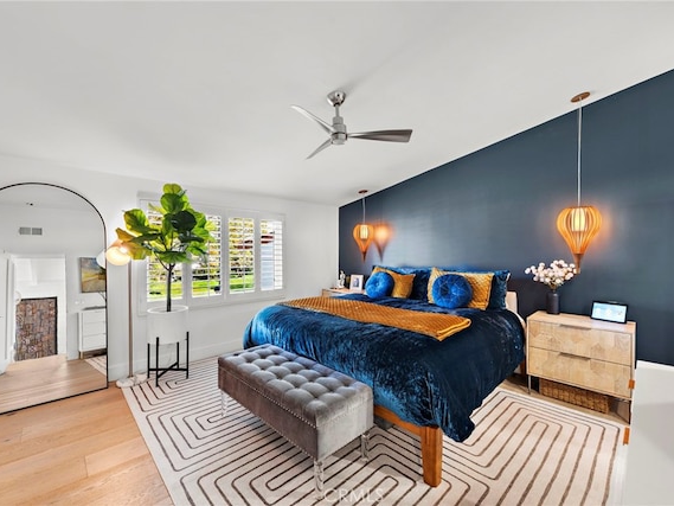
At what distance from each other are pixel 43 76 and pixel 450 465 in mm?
3549

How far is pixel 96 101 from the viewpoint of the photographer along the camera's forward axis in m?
2.10

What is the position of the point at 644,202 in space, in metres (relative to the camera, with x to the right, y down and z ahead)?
(2.86, -0.47, 2.82)

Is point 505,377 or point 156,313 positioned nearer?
point 505,377

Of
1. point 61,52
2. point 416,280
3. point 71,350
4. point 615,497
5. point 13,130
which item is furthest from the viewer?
point 416,280

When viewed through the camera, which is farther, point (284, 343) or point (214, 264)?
point (214, 264)

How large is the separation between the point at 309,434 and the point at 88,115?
272cm

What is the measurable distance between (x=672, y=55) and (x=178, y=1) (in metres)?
3.64

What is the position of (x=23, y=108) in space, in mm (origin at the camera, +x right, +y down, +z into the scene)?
(-2198, -1012, 2098)

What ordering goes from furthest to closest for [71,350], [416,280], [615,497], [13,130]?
[416,280]
[71,350]
[13,130]
[615,497]

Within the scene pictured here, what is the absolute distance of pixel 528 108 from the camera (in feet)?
9.83

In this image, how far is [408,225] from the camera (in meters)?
4.72

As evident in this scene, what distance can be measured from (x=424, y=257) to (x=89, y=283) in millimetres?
4087

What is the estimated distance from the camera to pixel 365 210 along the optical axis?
17.5 feet

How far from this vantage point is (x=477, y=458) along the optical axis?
2055 mm

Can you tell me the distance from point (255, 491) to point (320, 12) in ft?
9.01

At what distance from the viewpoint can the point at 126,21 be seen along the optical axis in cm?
155

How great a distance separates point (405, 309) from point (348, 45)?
2351 mm

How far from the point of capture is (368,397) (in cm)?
199

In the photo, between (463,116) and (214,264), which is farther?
(214,264)

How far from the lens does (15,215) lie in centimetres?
272

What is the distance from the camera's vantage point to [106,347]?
3.15 metres

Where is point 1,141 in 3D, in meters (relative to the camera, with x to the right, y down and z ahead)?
(-2.75, -0.91, 2.45)
